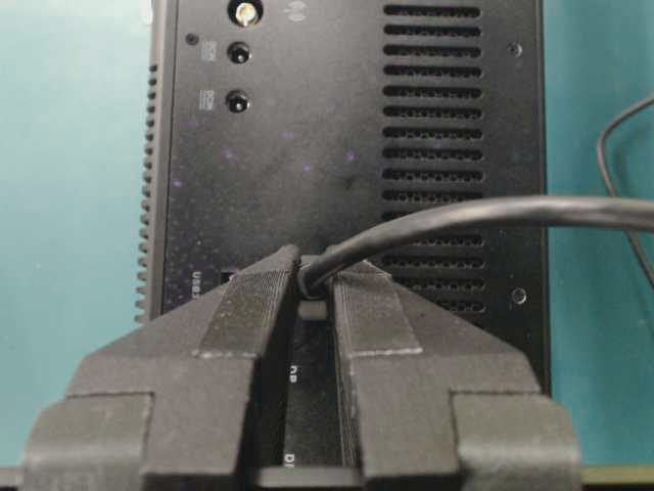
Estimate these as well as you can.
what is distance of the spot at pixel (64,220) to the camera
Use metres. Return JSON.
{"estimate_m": 0.363}
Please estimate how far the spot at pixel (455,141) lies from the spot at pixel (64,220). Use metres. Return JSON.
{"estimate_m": 0.247}
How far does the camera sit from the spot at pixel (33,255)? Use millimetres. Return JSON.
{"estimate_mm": 362}
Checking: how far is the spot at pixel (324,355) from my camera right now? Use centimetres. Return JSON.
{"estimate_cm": 18.9}
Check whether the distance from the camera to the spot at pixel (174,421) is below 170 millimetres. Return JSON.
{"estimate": true}
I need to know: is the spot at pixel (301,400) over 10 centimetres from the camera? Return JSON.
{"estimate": true}
